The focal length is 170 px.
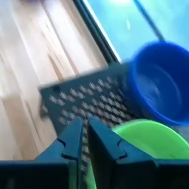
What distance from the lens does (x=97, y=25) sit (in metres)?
0.472

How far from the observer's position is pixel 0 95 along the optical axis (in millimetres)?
331

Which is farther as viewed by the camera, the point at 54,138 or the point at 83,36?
the point at 83,36

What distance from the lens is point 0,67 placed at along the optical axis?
0.350 meters

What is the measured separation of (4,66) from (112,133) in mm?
352

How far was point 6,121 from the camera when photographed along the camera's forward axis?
1.043ft

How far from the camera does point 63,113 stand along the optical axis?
22.7 cm

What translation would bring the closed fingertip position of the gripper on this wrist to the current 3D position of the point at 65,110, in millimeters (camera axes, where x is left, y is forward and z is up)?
(34, 120, -3)

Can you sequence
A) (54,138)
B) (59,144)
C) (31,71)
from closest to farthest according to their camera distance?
(59,144) < (54,138) < (31,71)

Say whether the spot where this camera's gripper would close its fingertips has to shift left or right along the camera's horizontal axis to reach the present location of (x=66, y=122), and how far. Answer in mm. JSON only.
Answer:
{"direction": "left", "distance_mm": 31}

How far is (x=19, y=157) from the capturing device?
0.305m

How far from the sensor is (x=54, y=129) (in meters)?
0.217

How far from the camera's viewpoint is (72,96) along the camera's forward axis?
9.48 inches

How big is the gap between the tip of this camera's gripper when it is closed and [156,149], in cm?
14.9

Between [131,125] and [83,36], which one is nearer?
[131,125]

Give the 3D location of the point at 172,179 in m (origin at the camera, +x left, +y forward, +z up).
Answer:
(-0.016, 0.038, -0.018)

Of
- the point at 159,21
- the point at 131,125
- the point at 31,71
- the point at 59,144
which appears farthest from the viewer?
the point at 159,21

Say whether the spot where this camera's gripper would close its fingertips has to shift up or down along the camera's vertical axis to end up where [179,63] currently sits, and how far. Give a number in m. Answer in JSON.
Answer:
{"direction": "up", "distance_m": 0.065}

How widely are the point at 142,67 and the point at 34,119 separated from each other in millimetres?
227

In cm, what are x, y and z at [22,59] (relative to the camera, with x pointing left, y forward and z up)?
(16.8, 37.6, 8.3)

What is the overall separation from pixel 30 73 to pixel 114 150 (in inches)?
13.67

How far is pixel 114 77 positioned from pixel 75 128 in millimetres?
200

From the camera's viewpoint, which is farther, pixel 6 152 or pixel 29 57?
pixel 29 57

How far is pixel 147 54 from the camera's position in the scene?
0.267m

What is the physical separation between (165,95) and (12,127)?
284 mm

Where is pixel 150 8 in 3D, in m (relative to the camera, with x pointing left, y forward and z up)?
(-0.624, 2.029, 0.981)
